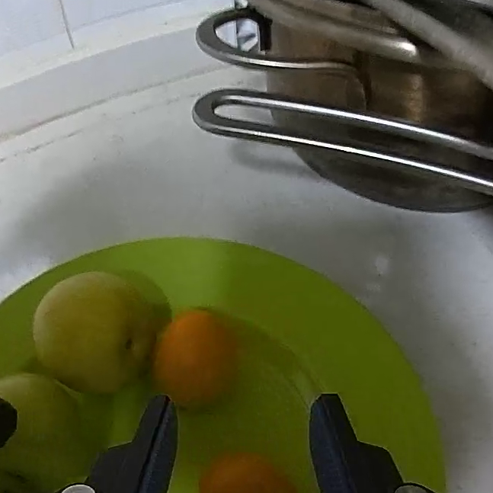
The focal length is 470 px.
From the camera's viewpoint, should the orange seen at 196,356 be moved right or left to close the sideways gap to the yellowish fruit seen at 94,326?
Left.

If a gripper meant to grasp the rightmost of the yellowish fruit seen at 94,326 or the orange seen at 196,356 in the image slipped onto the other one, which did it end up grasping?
The yellowish fruit.

